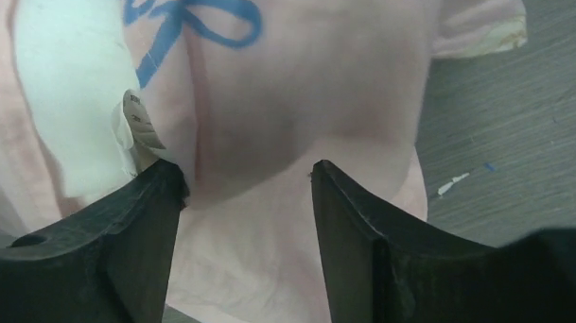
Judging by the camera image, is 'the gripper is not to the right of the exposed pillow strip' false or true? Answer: false
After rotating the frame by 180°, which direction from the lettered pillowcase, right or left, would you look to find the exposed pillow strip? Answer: right
